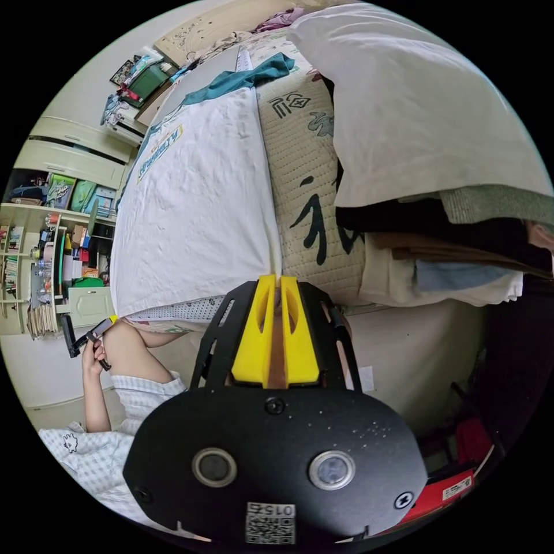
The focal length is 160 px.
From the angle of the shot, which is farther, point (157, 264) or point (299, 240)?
point (157, 264)

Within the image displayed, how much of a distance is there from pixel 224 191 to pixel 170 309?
0.886 ft

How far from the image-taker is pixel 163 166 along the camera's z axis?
0.310 meters

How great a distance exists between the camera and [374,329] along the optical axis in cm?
67.8

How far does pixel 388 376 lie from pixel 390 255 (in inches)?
33.52

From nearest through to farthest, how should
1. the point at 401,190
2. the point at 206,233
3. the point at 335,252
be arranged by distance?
the point at 401,190 < the point at 335,252 < the point at 206,233

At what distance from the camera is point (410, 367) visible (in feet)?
1.930

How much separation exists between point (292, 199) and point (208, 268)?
15.8 cm

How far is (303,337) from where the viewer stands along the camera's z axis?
74mm

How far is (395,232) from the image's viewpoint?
5.00 inches

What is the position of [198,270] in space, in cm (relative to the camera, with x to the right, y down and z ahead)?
(-12.0, -1.6, 23.8)

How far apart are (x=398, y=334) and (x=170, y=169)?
3.489 feet

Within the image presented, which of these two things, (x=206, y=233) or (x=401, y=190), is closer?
(x=401, y=190)

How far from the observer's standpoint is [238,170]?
22.0 centimetres

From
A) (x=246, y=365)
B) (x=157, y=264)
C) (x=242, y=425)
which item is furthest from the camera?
(x=157, y=264)

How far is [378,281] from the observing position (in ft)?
0.561

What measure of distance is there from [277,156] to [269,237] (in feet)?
0.497

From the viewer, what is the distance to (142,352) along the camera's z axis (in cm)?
42.8

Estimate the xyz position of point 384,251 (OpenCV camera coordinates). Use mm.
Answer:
(123, -33, 158)

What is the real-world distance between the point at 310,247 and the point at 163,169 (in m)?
0.434

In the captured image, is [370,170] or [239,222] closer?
[370,170]

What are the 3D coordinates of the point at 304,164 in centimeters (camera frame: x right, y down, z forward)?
(4.2, -17.0, 20.0)

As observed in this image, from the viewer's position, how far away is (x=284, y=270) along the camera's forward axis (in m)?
0.217
